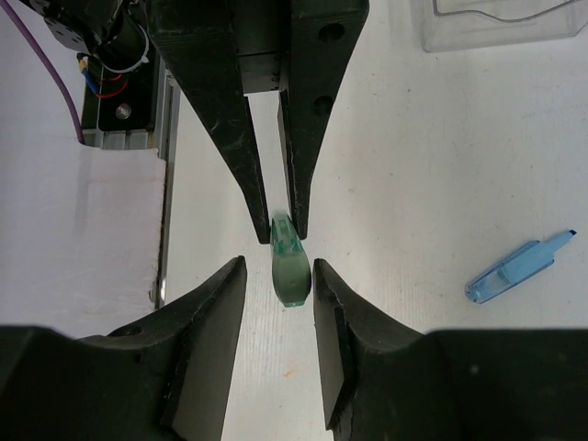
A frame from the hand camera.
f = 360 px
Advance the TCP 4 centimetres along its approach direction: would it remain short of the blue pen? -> yes
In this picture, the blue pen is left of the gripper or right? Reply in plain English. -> To center on the blue pen, the arm must translate right.
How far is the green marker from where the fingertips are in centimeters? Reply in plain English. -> Straight-line range from the fingertips to the green marker: 1.8 centimetres.
